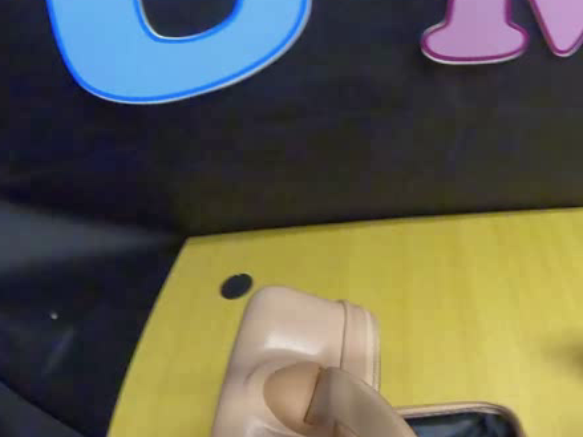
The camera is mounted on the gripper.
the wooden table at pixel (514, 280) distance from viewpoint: 528 millimeters.
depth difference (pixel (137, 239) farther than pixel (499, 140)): 270 millimeters.
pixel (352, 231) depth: 702 millimeters.
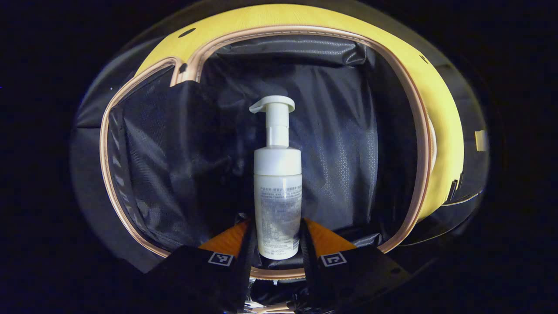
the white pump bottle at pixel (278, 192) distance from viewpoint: 107 millimeters.
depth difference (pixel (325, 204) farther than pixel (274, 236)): 54 millimeters.
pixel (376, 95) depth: 142 millimeters.
